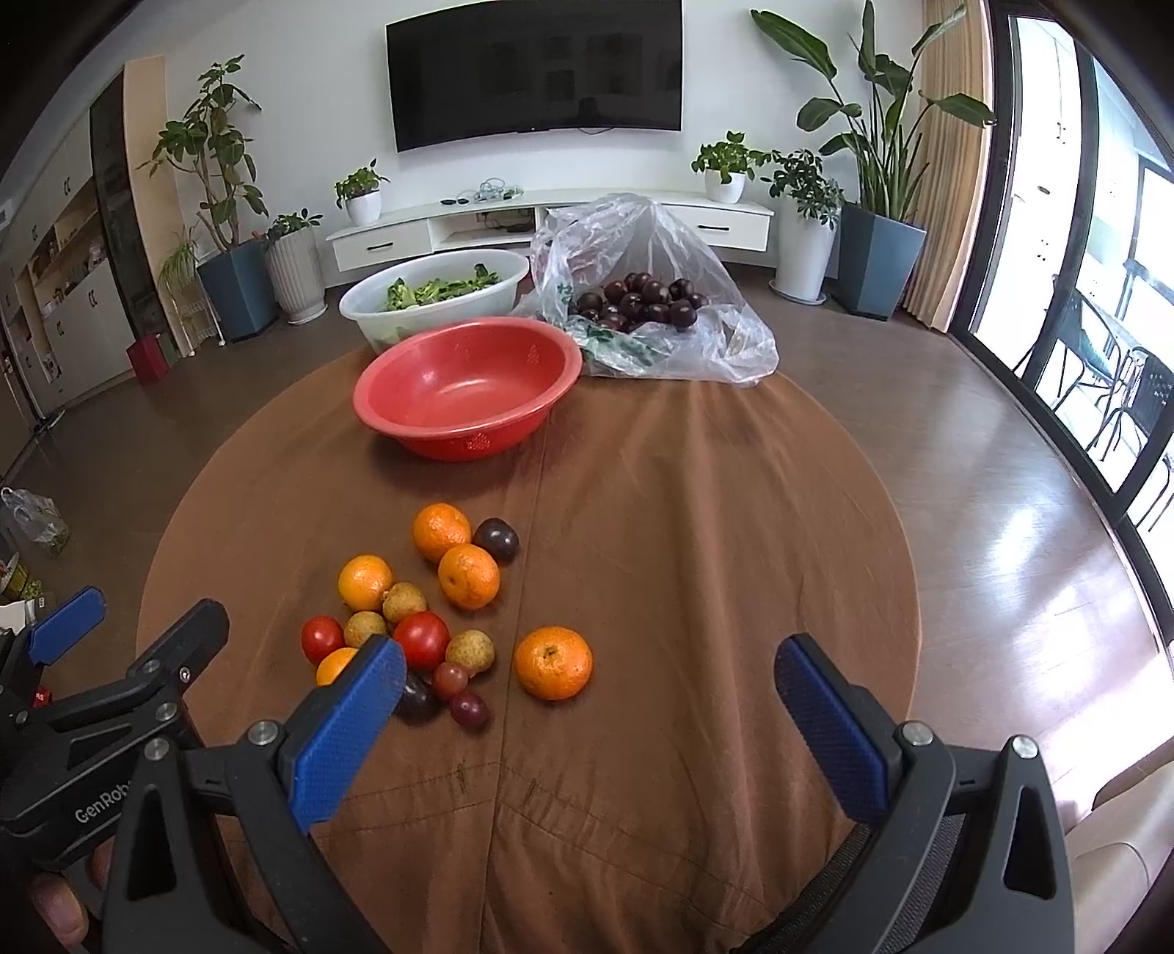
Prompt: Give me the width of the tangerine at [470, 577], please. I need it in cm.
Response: About 3.8 cm.

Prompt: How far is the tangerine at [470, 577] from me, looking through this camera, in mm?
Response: About 244 mm.

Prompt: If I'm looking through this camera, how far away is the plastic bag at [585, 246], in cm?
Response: About 42.2 cm.

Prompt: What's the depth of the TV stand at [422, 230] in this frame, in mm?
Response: About 1649 mm.

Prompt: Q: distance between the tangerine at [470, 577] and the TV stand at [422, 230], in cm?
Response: About 203.4 cm.

